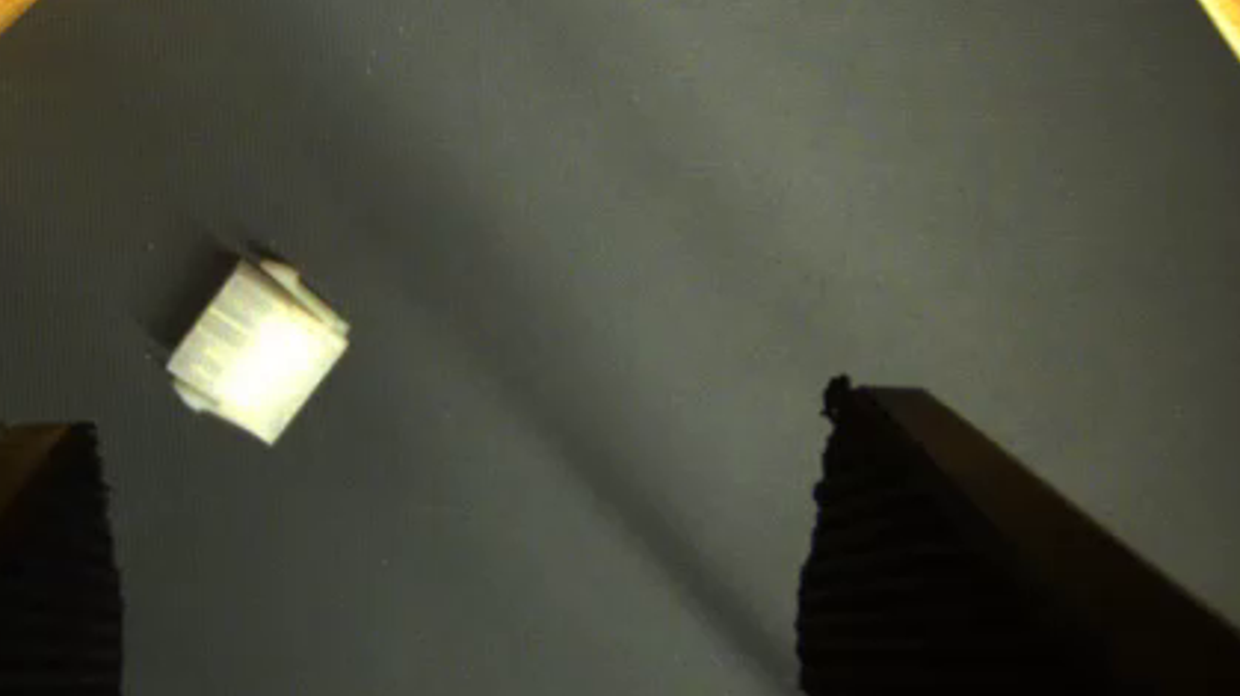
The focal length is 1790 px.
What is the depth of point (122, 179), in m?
0.279
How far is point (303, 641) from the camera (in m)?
0.294
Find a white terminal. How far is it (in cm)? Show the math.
Position in the image: (261, 348)
Opposite edges: (214, 413), (304, 288)
Size in pixels = sqrt((304 - 214)**2 + (413 - 288)**2) = 154 px
Physical size ~ 2.5 cm
Distance from the camera = focal length * physical size / size in pixels = 1790 * 2.5 / 154 = 29.1 cm
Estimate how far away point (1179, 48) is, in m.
0.284
